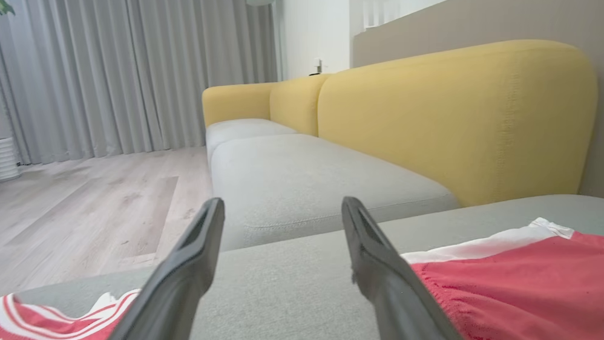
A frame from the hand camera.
Identify the one closer to the camera: the surface at (x=557, y=291) or the surface at (x=550, y=140). -> The surface at (x=557, y=291)
Guess how far the surface at (x=35, y=178) is from the lens. Roughly is fine. -> Roughly 8 ft
The surface at (x=170, y=197) is how far from the surface at (x=35, y=178)? Roughly is fine. -> Roughly 5 ft
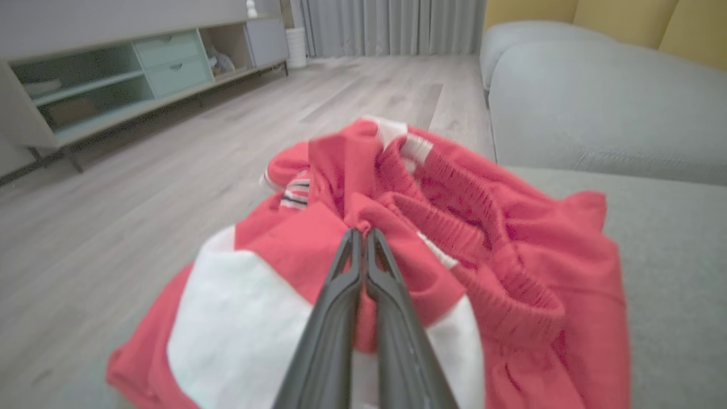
Identify the one closer to the camera: the surface at (x=202, y=97) or the surface at (x=504, y=100). -> The surface at (x=504, y=100)
Guess how far the surface at (x=186, y=79) is from the lens. Roughly is fine. -> Roughly 6 ft
The surface at (x=435, y=99) is how far from the surface at (x=202, y=97)? Roughly is fine. -> Roughly 6 ft
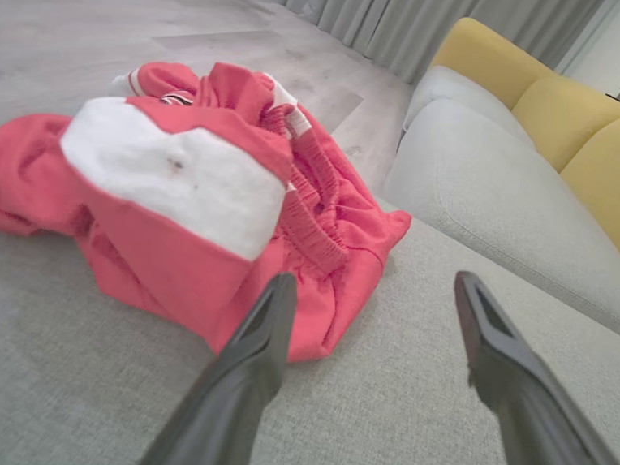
Identify the one closer to the camera: the surface at (x=497, y=163) or the surface at (x=6, y=137). -> The surface at (x=6, y=137)
Guess how far the surface at (x=493, y=58) is from the lens. Roughly is fine. -> Roughly 8 ft
The surface at (x=11, y=47) is how far from the surface at (x=81, y=243)? Roughly is fine. -> Roughly 4 ft
